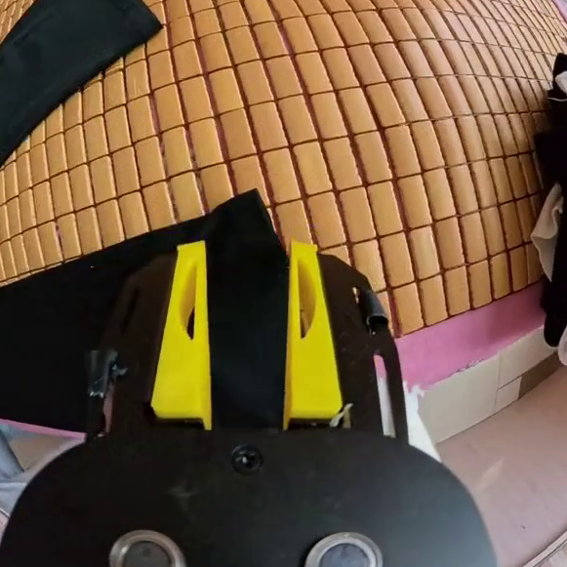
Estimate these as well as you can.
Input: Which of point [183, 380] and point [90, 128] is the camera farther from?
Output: point [90, 128]
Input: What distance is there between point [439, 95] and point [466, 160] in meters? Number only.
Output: 0.05
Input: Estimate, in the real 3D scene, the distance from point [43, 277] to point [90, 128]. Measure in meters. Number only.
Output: 0.13
